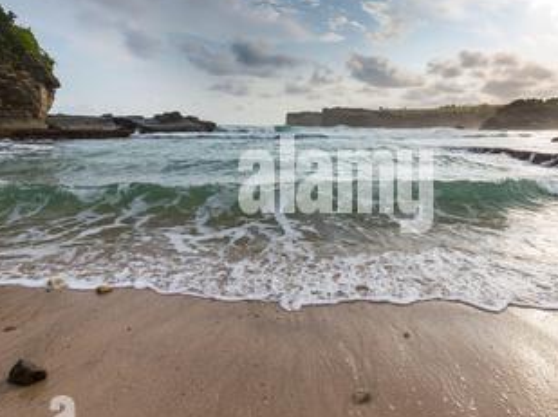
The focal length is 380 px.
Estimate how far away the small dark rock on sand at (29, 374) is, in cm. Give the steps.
Edge pixels: (7, 373), (47, 373)
Physical size ≈ 24.8 cm
Apparent size = 47 − 7 = 40 px
Depth = focal length × physical size / apparent size = 380 × 24.8 / 40 = 235.6 cm
